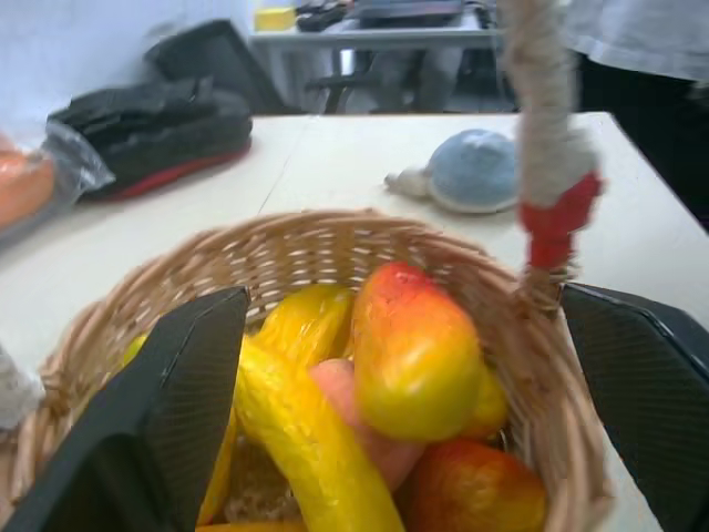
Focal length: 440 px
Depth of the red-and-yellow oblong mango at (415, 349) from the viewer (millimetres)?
152 mm

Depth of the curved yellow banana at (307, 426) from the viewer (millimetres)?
147 mm

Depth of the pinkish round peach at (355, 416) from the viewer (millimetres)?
160 mm

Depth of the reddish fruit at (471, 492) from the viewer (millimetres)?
149 mm

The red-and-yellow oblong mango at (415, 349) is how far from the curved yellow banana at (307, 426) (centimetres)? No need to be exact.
4 cm

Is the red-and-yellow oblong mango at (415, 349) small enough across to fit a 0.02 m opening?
no

